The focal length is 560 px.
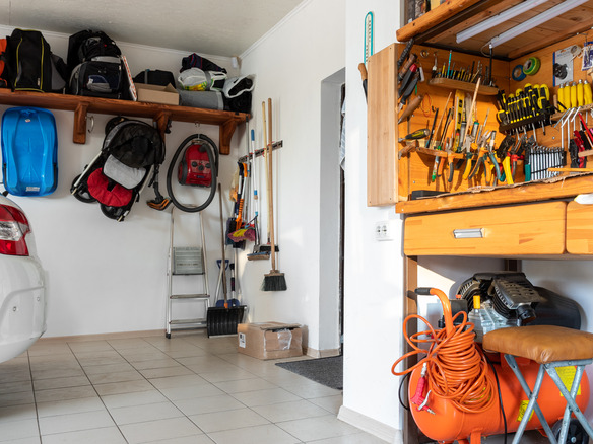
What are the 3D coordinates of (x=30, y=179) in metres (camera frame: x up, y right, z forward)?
(0.36, -2.28, 4.72)

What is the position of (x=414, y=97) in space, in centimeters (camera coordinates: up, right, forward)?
(52, 49, 237)

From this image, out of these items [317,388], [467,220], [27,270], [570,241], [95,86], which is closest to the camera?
[570,241]

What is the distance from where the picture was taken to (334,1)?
4.11 metres

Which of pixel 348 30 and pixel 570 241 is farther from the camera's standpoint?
pixel 348 30

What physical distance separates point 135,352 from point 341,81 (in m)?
2.64

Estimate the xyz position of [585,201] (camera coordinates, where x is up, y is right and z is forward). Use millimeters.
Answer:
(56, 778, 1545)

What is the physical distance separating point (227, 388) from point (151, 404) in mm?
509

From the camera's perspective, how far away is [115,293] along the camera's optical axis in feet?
17.0

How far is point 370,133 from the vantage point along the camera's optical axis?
245cm

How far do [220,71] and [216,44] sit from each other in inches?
10.3

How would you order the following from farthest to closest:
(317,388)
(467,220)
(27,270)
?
(317,388)
(27,270)
(467,220)

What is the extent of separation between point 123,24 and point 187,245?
212 cm

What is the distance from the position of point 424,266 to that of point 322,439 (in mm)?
828

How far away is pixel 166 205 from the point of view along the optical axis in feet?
17.3

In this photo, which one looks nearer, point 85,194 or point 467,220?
point 467,220

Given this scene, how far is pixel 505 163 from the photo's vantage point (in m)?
2.39

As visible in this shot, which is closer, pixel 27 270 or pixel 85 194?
pixel 27 270

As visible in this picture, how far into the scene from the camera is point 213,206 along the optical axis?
566cm

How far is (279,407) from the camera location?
2.81 m

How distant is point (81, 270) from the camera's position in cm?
504

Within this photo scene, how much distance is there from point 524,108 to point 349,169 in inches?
31.4

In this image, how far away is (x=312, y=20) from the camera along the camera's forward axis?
14.4 feet
